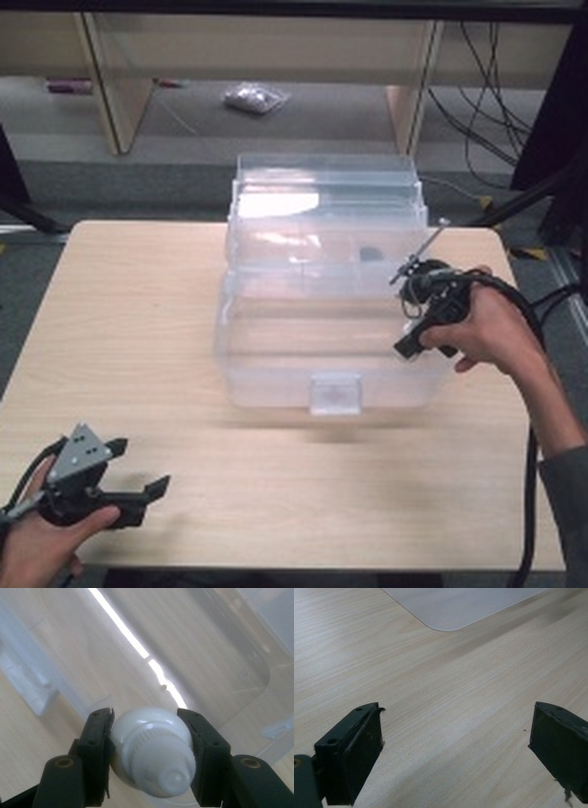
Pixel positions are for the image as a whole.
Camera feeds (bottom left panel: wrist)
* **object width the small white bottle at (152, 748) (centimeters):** 2.9
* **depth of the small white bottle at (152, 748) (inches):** 2.9
